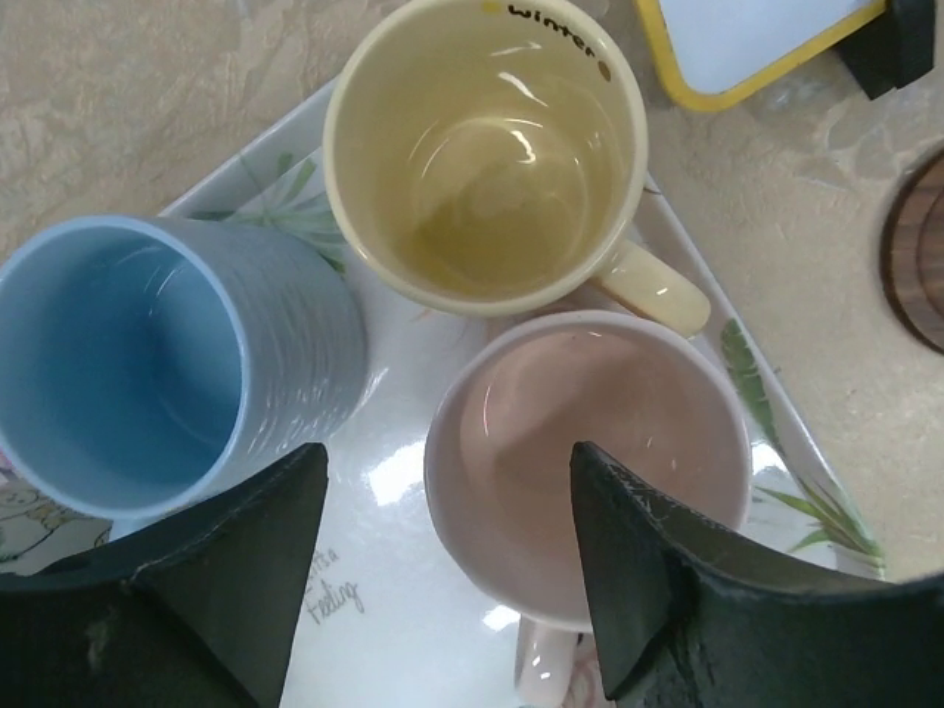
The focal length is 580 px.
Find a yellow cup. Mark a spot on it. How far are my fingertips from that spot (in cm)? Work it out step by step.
Where the fingertips would meet: at (447, 455), depth ≈ 14.8 cm
Yellow cup: at (487, 148), depth ≈ 22.3 cm
Ahead = object depth − fingertip depth = 22.3 − 14.8 = 7.5 cm
Right of the fingertips ≈ 1.1 cm
Down from the fingertips ≈ -10.7 cm
Distance = √(ahead² + right² + down²) = √(7.5² + 1.1² + (-10.7)²) = 13.1 cm
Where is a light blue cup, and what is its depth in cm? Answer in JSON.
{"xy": [179, 353], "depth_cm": 24.8}
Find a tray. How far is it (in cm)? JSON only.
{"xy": [394, 626], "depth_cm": 26.2}
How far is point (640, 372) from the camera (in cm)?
19.5
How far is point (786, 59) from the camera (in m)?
0.192
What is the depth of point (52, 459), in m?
0.181
